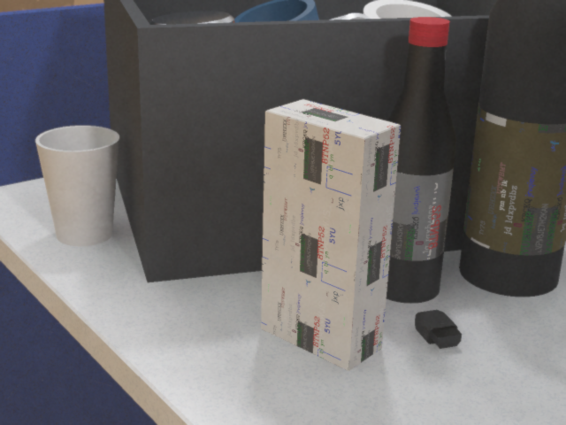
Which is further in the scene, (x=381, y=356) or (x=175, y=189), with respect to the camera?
(x=175, y=189)

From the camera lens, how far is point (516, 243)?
0.73 m

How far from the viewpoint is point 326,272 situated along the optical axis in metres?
0.63

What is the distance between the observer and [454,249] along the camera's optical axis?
0.83 metres

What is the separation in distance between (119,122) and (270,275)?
30.0cm

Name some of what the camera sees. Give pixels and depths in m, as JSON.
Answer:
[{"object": "cup", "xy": [80, 181], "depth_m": 0.787}, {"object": "bottle", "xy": [422, 167], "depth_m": 0.689}]

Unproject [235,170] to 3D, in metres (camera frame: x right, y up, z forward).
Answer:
(-0.040, 0.035, 0.740)

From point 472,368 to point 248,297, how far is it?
197mm

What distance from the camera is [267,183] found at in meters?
0.64

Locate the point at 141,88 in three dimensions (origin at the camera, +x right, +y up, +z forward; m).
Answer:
(-0.112, 0.098, 0.690)

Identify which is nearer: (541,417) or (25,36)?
(541,417)

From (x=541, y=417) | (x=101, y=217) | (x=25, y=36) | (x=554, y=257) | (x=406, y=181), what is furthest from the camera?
(x=25, y=36)

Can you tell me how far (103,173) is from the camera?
796 millimetres

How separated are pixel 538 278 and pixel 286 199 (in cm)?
25.3

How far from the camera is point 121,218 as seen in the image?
883 millimetres

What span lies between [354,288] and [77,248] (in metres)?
0.32

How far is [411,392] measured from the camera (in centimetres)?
61.9

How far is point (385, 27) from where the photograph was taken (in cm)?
72.6
